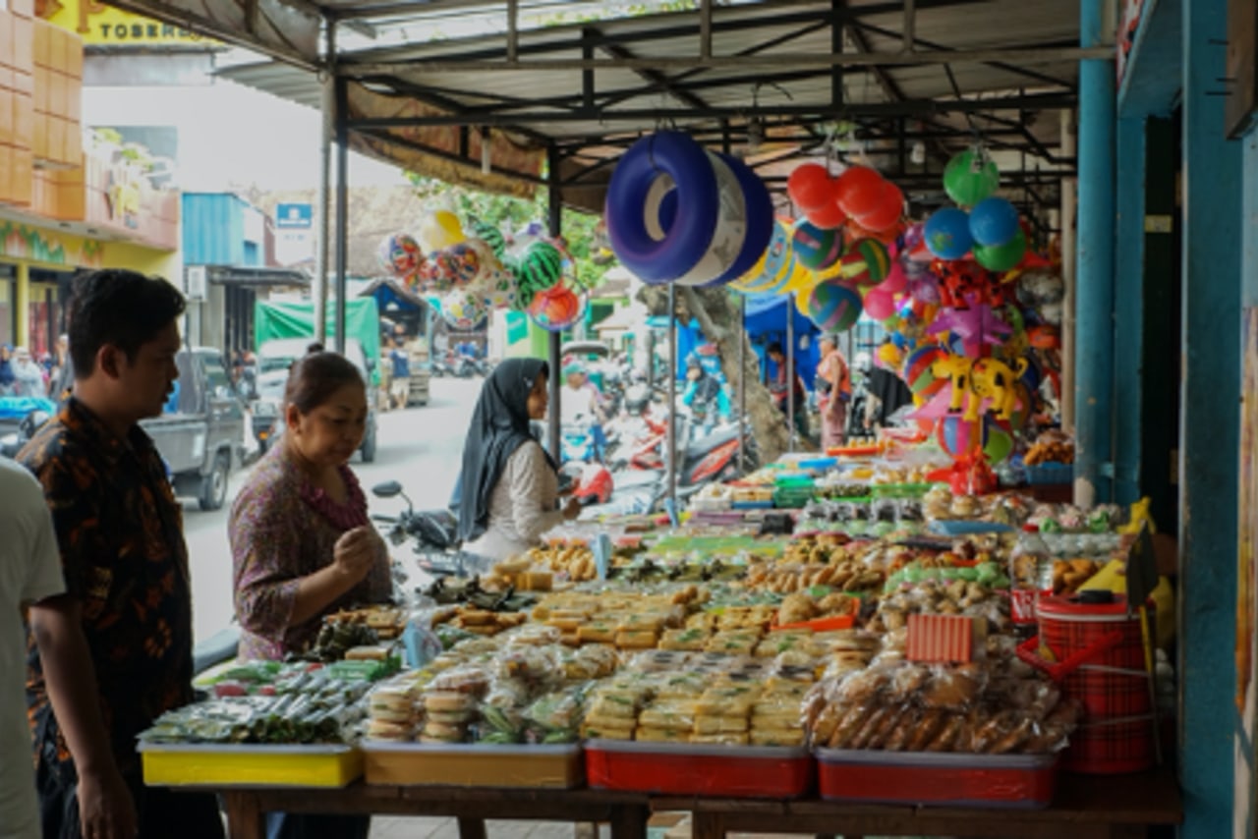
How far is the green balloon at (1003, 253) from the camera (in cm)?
890.6
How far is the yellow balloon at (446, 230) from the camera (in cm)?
926.6
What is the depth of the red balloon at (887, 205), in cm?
877.3
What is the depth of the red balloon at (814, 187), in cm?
879.7
